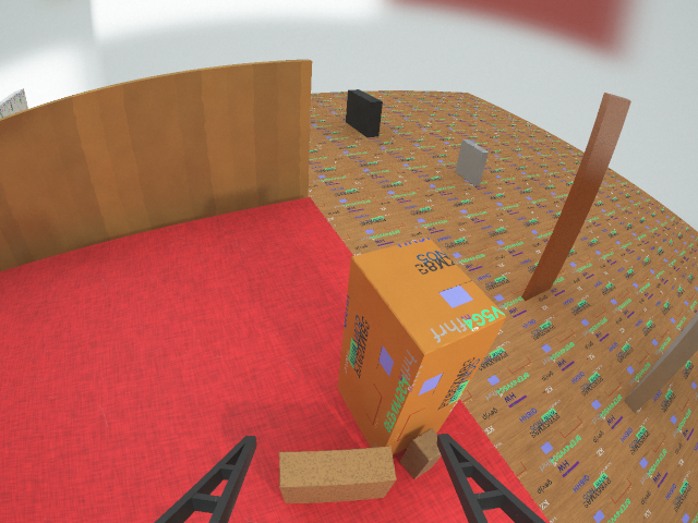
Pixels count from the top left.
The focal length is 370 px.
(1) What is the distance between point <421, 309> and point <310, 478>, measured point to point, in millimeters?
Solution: 151 mm.
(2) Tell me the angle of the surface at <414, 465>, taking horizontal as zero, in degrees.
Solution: 90°.
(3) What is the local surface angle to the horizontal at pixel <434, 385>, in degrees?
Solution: 90°.
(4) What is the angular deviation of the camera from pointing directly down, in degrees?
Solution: 50°.
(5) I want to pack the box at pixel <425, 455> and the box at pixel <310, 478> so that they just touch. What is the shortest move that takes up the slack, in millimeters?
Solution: 21 mm.
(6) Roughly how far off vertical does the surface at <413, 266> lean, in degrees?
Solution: 90°.
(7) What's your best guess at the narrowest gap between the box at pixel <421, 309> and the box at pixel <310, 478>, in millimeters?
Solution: 7 mm.
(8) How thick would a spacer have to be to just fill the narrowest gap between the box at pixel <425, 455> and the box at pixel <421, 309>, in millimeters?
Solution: 7 mm.
